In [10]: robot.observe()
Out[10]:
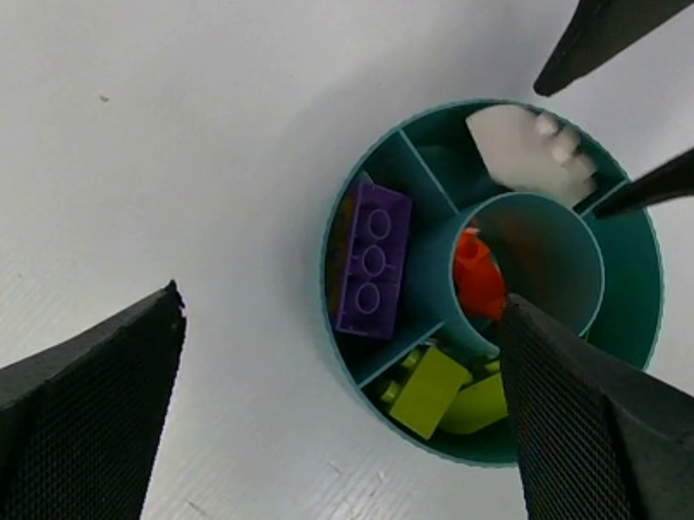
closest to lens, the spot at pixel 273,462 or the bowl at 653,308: bowl at 653,308
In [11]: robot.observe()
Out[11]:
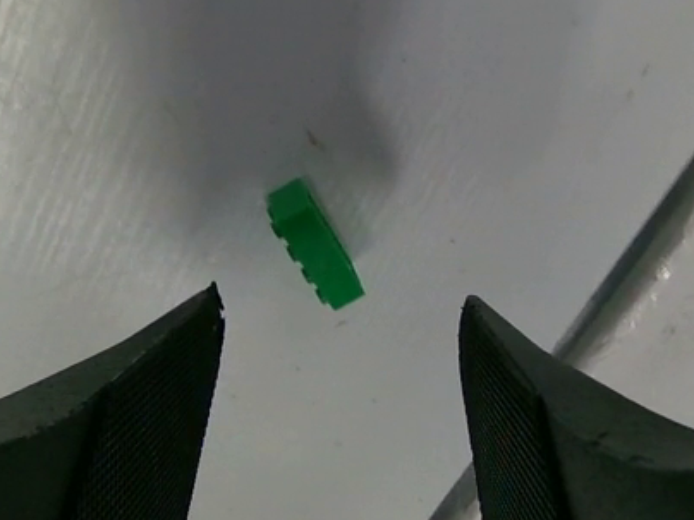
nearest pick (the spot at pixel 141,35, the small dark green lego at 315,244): spot at pixel 141,35
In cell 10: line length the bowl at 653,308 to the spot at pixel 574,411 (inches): 8
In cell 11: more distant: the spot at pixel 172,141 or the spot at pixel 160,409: spot at pixel 172,141
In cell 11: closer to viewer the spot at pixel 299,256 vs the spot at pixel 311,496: spot at pixel 299,256
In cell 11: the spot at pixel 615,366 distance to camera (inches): 9
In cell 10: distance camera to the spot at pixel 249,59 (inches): 14
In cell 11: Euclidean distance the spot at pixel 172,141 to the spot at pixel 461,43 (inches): 3
